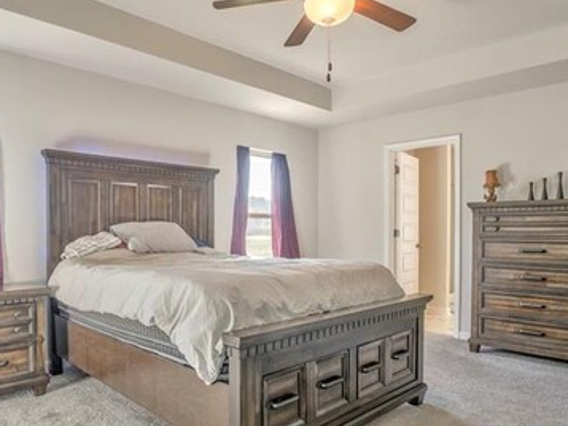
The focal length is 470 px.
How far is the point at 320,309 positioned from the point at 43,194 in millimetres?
2498

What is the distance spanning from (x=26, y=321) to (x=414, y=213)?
15.9 ft

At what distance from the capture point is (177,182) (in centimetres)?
444

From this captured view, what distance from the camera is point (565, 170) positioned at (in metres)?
4.54

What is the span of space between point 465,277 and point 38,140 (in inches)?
168

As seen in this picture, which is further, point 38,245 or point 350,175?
point 350,175

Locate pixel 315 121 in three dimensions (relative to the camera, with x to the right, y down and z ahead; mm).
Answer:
(356, -1090, 5890)

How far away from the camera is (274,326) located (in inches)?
81.0

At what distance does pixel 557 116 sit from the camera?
461cm

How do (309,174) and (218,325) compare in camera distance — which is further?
(309,174)

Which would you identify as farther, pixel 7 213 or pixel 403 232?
pixel 403 232

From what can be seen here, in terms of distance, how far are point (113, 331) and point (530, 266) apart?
137 inches

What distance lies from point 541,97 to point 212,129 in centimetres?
314

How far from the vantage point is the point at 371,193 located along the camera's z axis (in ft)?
19.2

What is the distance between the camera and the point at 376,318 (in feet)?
8.70

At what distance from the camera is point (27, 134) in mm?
3542

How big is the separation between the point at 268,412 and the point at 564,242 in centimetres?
320

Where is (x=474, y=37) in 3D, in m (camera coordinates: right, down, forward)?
(1.55, -1.43, 4.20)

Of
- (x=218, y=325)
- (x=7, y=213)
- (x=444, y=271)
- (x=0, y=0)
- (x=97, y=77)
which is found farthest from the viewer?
(x=444, y=271)

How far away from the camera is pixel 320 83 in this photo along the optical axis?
5312mm

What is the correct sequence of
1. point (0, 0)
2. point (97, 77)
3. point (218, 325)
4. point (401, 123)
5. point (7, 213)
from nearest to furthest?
point (218, 325), point (0, 0), point (7, 213), point (97, 77), point (401, 123)

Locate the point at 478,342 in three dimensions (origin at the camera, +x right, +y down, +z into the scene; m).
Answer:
(1.77, 1.21, 4.41)

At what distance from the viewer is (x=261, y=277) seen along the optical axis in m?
2.24
